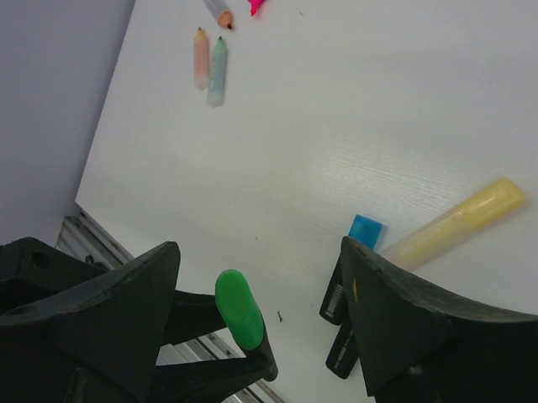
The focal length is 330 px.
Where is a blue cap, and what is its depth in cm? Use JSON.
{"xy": [365, 230], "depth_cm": 29.8}
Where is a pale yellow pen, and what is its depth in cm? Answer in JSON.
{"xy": [501, 197], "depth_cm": 23.5}
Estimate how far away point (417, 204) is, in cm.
28.5
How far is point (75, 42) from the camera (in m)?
0.621
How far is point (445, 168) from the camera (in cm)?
27.6
